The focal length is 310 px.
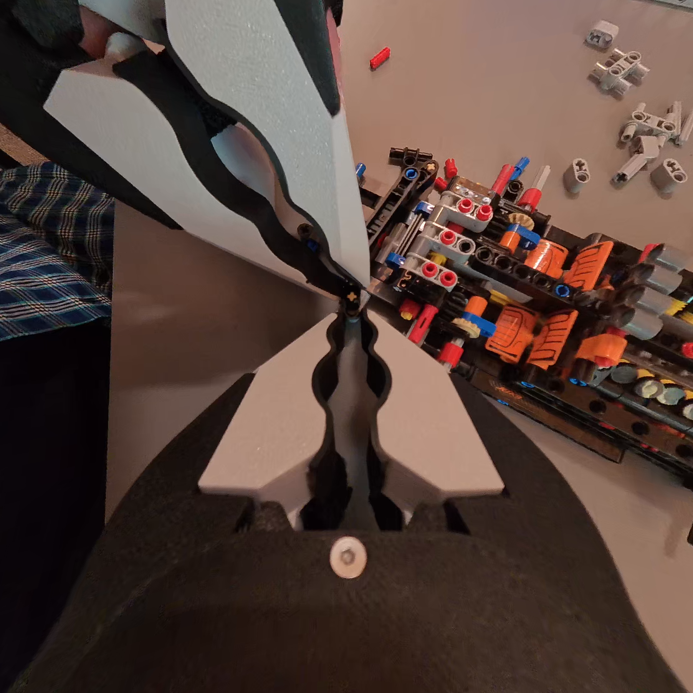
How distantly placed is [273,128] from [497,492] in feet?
0.336

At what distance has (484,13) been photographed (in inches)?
7.79

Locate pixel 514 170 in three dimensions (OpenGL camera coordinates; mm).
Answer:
(91, 95, -164)

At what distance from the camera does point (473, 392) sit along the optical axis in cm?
8.7

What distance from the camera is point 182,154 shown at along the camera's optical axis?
87mm

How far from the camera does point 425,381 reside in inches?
3.59

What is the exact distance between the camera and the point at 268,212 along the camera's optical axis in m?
0.110

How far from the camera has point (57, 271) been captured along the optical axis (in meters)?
0.199

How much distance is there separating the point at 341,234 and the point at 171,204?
5.4 cm

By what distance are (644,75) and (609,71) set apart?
0.074 ft

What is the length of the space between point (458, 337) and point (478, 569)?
0.299 feet

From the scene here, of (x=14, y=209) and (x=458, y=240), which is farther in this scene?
(x=14, y=209)

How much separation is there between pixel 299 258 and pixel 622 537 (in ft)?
0.571

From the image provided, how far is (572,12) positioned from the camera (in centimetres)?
19.4

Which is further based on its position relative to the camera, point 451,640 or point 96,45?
point 96,45

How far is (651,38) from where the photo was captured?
7.30 inches

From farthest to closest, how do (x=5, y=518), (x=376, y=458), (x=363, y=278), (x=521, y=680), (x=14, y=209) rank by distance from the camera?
1. (x=14, y=209)
2. (x=5, y=518)
3. (x=363, y=278)
4. (x=376, y=458)
5. (x=521, y=680)

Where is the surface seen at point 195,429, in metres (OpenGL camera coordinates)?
(-0.037, -0.020, -0.076)

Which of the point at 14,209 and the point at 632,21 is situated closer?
the point at 632,21

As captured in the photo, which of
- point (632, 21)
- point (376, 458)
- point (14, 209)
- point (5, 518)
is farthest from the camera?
point (14, 209)

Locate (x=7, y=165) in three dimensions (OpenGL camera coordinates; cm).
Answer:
(-60.6, 32.6, -56.1)

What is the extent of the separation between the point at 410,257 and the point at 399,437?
0.080 m

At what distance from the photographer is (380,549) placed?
51mm
